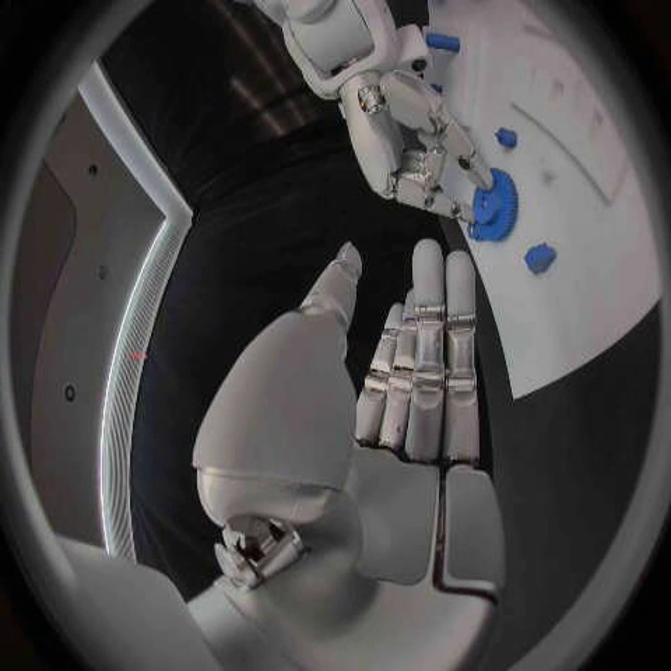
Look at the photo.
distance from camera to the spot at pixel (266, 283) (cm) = 71.9
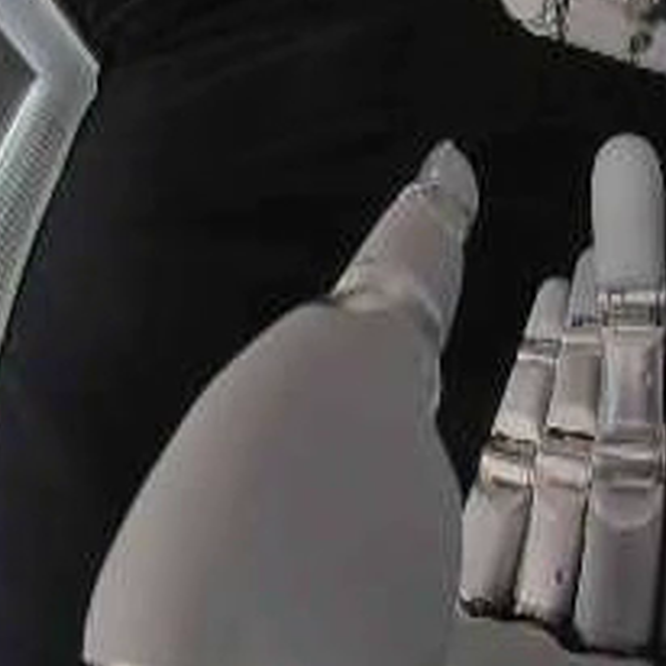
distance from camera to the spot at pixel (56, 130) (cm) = 124.7
